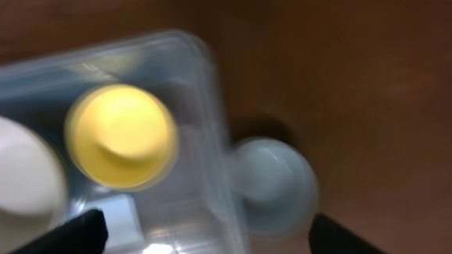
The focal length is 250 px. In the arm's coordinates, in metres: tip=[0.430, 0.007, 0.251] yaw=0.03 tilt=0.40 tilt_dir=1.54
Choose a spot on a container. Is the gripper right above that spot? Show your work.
Container: pixel (178, 241)
Where the gripper would land: (201, 159)
Error right in the image ≈ -0.033 m
Error up in the image ≈ -0.118 m
Image right, in the arm's axes = (cos(yaw), sin(yaw)) = (cos(0.03), sin(0.03)) = (1.000, 0.030)
Image up, in the arm's axes = (-sin(yaw), cos(yaw)) = (-0.030, 1.000)
Move = error right × image right + error up × image up = -0.033 × (1.000, 0.030) + (-0.118) × (-0.030, 1.000) = (-0.029, -0.119) m
Goal = tip + move = (0.430, 0.007) + (-0.029, -0.119) = (0.401, -0.112) m
Length of the move = √((-0.029)² + (-0.119)²) = 0.122 m
Lined up (within 0.02 m)? 0.122 ≥ 0.02, so no
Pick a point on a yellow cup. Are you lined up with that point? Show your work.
Yellow cup: pixel (121, 131)
Where the gripper would land: (201, 159)
Error right in the image ≈ -0.100 m
Error up in the image ≈ 0.039 m
Image right, in the arm's axes = (cos(yaw), sin(yaw)) = (cos(0.03), sin(0.03)) = (1.000, 0.030)
Image up, in the arm's axes = (-sin(yaw), cos(yaw)) = (-0.030, 1.000)
Move = error right × image right + error up × image up = -0.100 × (1.000, 0.030) + 0.039 × (-0.030, 1.000) = (-0.101, 0.036) m
Goal = tip + move = (0.430, 0.007) + (-0.101, 0.036) = (0.329, 0.043) m
Length of the move = √((-0.101)² + 0.036²) = 0.107 m
Lined up (within 0.02 m)? 0.107 ≥ 0.02, so no
